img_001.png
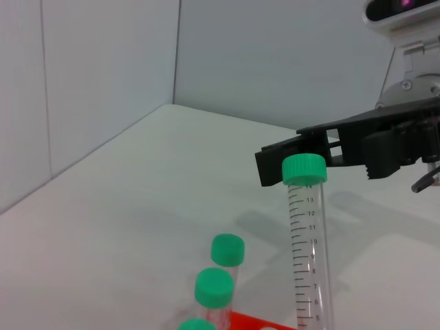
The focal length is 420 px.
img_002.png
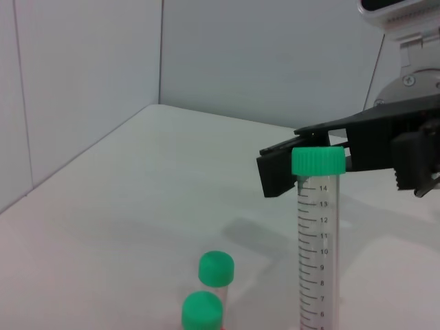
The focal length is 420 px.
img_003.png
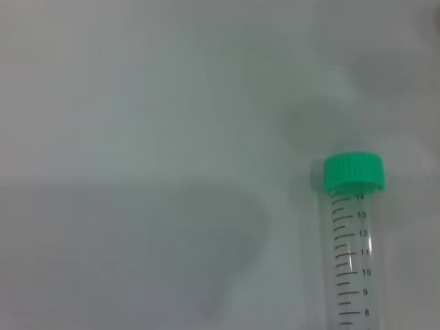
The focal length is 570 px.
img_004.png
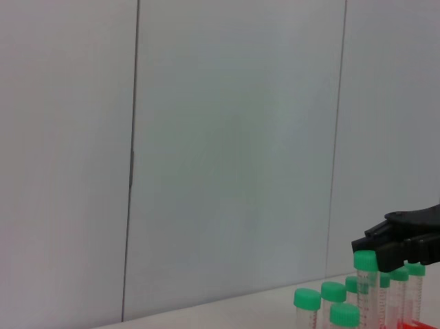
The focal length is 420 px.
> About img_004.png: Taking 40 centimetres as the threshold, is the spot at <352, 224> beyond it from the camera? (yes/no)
Yes.
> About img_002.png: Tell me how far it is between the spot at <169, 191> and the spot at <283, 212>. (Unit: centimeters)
14.0
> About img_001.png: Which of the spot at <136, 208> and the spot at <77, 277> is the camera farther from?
spot at <136, 208>
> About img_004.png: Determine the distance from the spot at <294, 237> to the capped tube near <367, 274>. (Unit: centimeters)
32.6
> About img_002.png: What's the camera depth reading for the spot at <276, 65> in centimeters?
70.5
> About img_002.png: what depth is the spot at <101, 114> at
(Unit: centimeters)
58.8
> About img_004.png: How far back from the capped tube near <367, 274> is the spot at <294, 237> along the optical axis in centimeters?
32.6
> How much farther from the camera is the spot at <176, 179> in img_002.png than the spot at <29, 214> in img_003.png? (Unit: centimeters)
34.5
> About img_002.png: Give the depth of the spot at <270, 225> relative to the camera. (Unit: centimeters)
47.7
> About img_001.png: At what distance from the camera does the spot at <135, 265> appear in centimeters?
39.9
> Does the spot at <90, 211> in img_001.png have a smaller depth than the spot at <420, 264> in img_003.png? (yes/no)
No.
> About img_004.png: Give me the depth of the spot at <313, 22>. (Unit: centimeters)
66.7
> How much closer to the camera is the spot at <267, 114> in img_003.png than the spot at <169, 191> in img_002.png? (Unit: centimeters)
29.7
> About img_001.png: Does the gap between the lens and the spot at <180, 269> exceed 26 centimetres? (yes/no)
Yes.
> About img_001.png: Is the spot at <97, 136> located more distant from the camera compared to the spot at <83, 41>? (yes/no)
Yes.
